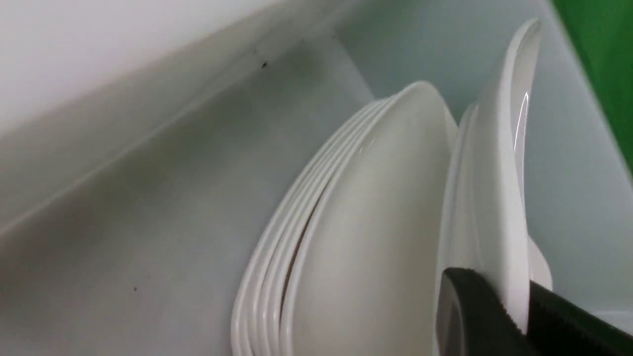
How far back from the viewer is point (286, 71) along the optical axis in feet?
1.007

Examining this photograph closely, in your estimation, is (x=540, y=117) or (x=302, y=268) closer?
(x=302, y=268)

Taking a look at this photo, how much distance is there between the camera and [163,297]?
0.209 meters

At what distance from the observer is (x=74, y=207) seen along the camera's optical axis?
19.1 cm

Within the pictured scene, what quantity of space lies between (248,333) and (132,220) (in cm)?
7.5

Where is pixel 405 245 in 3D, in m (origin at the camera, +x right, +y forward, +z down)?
(0.052, 0.268, 0.038)

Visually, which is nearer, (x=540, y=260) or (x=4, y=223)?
(x=4, y=223)

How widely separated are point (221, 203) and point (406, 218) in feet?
0.365

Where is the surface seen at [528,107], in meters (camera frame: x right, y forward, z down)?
(0.150, 0.319, -0.054)

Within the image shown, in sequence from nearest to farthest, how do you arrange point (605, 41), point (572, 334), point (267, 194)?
point (572, 334) → point (267, 194) → point (605, 41)

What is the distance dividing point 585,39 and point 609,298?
218 mm

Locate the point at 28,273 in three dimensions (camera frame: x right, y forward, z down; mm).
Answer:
(-112, 173, 35)

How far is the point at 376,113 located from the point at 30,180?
18.0cm

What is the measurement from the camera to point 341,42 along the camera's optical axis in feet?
1.176

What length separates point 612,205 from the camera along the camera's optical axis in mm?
332

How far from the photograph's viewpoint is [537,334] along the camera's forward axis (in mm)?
89

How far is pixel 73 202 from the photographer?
191 mm

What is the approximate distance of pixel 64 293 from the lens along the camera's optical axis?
0.181 meters

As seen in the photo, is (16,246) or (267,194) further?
(267,194)

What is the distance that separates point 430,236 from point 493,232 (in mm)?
178

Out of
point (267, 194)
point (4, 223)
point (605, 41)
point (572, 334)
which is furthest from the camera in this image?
point (605, 41)

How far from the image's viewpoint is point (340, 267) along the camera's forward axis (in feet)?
0.750

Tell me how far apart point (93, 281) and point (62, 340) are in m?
0.025
